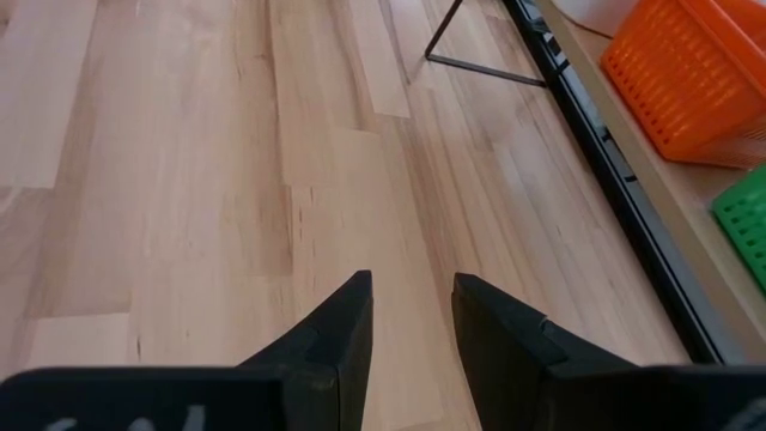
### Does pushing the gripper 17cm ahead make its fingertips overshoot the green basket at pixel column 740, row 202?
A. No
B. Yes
B

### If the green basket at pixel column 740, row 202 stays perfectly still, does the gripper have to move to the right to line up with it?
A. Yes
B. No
A

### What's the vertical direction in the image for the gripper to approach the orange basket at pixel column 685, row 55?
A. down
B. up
B

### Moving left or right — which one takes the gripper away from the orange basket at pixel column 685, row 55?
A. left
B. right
A

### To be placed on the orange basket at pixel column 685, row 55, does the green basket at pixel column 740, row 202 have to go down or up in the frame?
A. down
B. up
B

